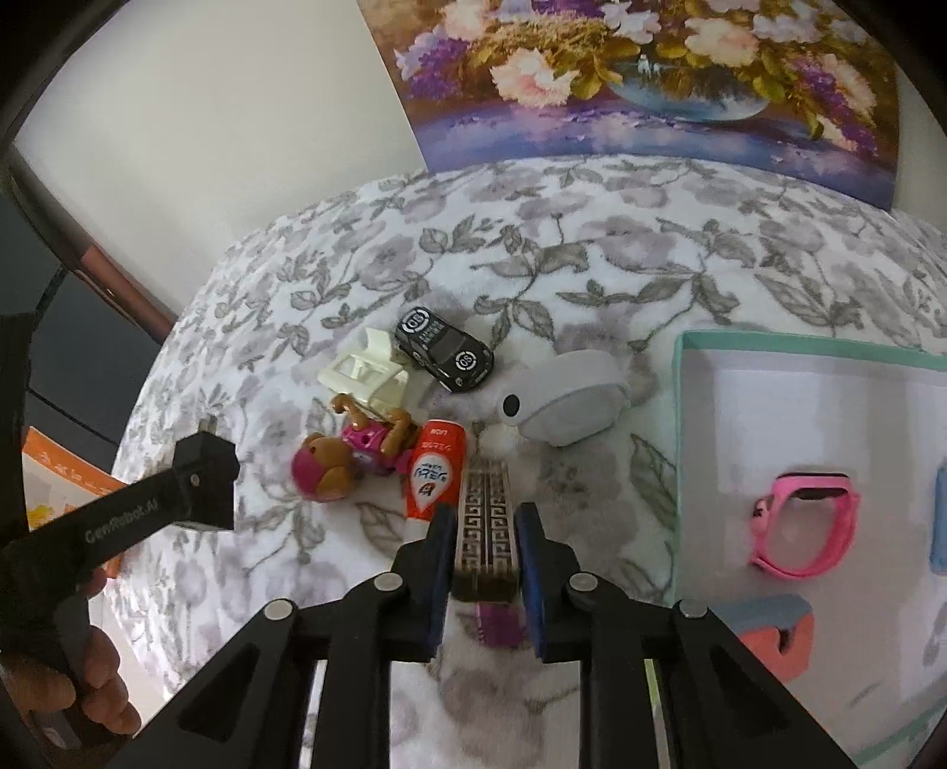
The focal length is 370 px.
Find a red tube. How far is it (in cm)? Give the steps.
Position in the image: (435, 467)
Opposite edges: (426, 523), (445, 420)
Size in the image = √((445 − 426)² + (523 − 420)²) = 105 px
True size ≈ 5.3 cm
Distance = focal length × true size / size in the image = 370 × 5.3 / 105 = 18.7 cm
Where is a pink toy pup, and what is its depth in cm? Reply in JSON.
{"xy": [350, 455], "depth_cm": 19.3}
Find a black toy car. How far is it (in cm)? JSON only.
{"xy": [444, 349], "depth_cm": 20.9}
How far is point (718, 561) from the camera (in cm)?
13.1
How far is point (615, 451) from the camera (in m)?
0.173
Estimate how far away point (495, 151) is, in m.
0.330
